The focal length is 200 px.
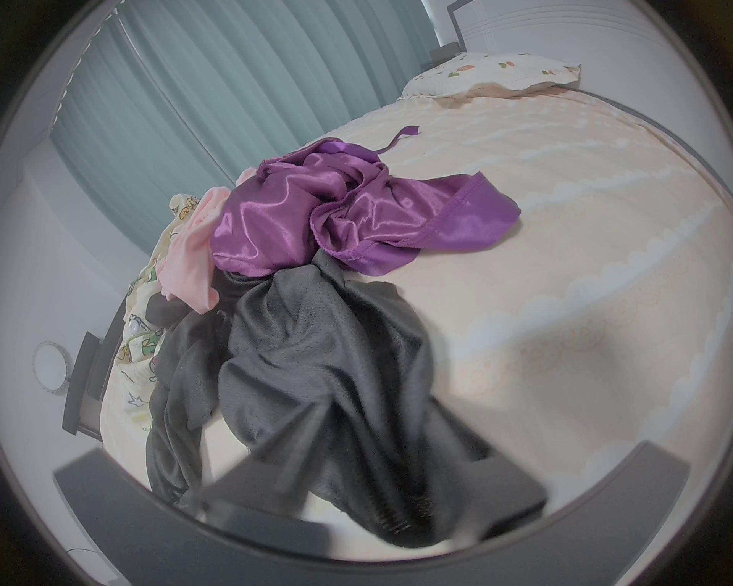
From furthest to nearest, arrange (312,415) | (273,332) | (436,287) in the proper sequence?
1. (273,332)
2. (436,287)
3. (312,415)

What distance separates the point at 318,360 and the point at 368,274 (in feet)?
0.21

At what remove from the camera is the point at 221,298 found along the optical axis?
141 millimetres

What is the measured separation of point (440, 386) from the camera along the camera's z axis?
7.9 centimetres

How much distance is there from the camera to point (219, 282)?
0.14 meters

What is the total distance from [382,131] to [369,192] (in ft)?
1.24

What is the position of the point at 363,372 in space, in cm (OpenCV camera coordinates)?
(-0.1, 4.1, 9.8)

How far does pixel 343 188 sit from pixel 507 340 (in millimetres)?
130

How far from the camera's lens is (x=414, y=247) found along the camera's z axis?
0.380ft

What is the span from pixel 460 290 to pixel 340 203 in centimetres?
9.2

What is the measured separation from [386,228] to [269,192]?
81 mm

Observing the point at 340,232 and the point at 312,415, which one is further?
the point at 340,232

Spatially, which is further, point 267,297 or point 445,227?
point 267,297

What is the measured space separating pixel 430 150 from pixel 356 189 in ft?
0.53

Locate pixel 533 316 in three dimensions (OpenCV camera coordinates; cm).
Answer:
(7.9, 1.1, 7.6)

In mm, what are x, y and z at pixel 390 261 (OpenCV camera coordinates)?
(15, -20, 120)

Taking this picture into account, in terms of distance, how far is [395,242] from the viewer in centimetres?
11.6

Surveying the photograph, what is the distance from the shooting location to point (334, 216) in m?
0.12

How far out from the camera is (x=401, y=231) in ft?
0.38

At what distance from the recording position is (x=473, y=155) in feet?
0.56

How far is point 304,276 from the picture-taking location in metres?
0.14

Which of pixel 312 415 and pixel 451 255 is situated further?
pixel 451 255

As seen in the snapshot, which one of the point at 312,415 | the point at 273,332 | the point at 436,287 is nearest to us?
the point at 312,415
